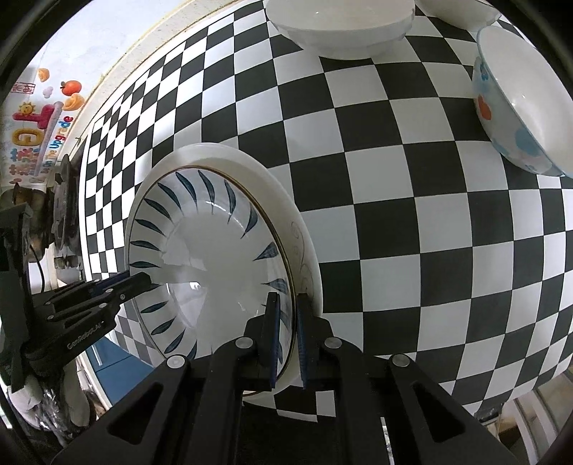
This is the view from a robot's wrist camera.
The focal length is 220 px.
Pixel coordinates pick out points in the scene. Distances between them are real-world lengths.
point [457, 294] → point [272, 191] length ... 14.8 centimeters.
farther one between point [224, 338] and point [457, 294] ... Point [224, 338].
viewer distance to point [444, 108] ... 11.2 centimeters.
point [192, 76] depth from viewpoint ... 19.4 centimeters.
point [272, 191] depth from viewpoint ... 10.8 centimeters.
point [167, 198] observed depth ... 15.2 centimeters.
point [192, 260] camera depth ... 16.9 centimeters.
